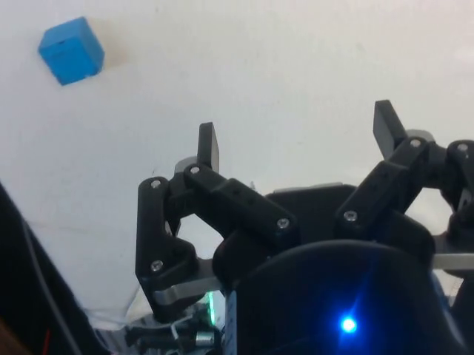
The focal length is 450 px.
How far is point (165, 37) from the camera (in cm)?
55.0
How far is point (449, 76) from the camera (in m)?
0.62
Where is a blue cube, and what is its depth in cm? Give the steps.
Position in the image: (71, 50)
Edge pixels: (58, 25), (84, 78)
Span in the image = sqrt((84 - 58)^2 + (78 - 25)^2) = 59 px
Actual span ≈ 6.7 cm
Depth = focal length * actual span / span in the image = 450 * 6.7 / 59 = 51.1 cm
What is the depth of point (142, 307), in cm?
93.9
